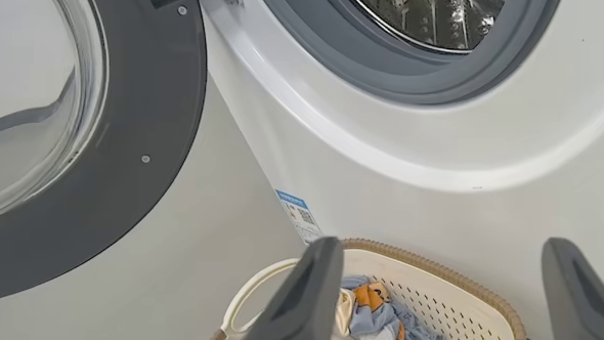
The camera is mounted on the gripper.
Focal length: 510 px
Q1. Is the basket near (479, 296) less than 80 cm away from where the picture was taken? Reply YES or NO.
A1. YES.

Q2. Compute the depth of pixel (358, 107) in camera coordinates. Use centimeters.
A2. 48.5

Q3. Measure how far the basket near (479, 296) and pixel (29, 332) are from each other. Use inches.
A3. 29.4

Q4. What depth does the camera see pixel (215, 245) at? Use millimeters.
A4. 891

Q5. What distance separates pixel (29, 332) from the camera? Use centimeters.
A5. 88.8

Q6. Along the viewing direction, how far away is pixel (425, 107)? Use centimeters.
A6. 42.1

